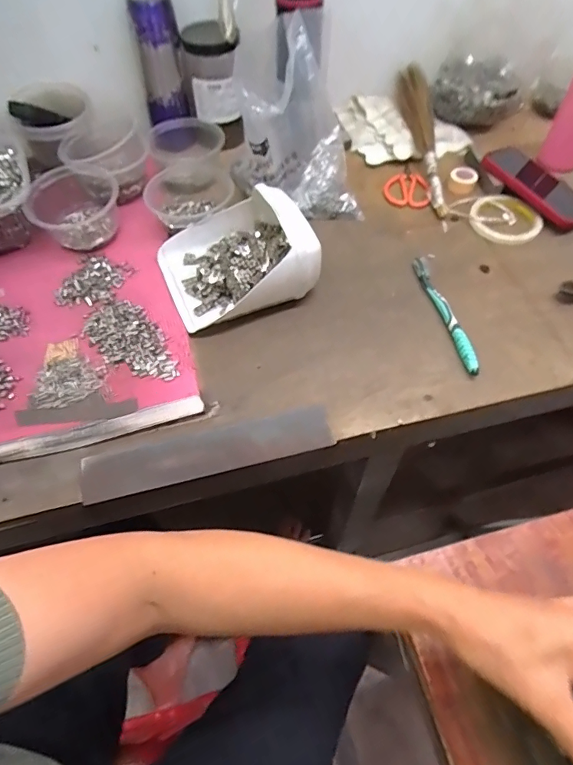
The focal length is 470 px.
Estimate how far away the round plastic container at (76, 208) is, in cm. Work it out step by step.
Opposite edges: (23, 208), (117, 208)
Actual size across the view ≈ 12.4 cm
Apparent size = 117 − 23 = 94 px
Depth = focal length × actual size / apparent size = 470 × 12.4 / 94 = 62.0 cm
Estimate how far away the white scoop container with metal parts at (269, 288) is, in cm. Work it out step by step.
Opposite edges: (172, 300), (313, 229)
Actual size across the view ≈ 19.1 cm
Apparent size = √((313 − 172)² + (300 − 229)²) = 158 px
Depth = focal length × actual size / apparent size = 470 × 19.1 / 158 = 56.8 cm
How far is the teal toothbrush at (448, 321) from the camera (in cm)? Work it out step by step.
Opposite edges: (416, 258), (477, 374)
Actual size across the view ≈ 15.8 cm
Apparent size = √((477 − 416)² + (374 − 258)²) = 131 px
Depth = focal length × actual size / apparent size = 470 × 15.8 / 131 = 56.7 cm
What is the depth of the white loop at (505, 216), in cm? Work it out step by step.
Opposite edges: (470, 207), (538, 234)
Actual size across the view ≈ 10.5 cm
Apparent size = √((538 − 470)² + (234 − 207)²) = 73 px
Depth = focal length × actual size / apparent size = 470 × 10.5 / 73 = 67.6 cm
